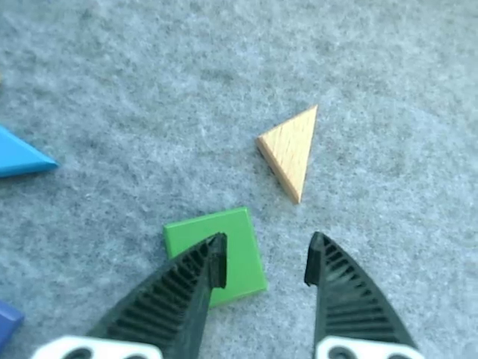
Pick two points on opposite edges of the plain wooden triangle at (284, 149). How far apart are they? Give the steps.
True span ~ 2.3 cm
Edge pixels: (258, 145), (309, 154)
Apparent span = sqrt((309 - 258)**2 + (154 - 145)**2) = 52 px
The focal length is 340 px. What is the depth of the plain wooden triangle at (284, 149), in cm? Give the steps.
Distance from the camera = focal length * true span / apparent span = 340 * 2.3 / 52 = 15.0 cm
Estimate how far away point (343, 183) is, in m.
0.162
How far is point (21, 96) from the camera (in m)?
0.139
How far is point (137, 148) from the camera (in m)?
0.145
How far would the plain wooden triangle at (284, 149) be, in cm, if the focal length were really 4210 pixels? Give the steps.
Distance from the camera = focal length * true span / apparent span = 4210 * 2.3 / 52 = 186.2 cm
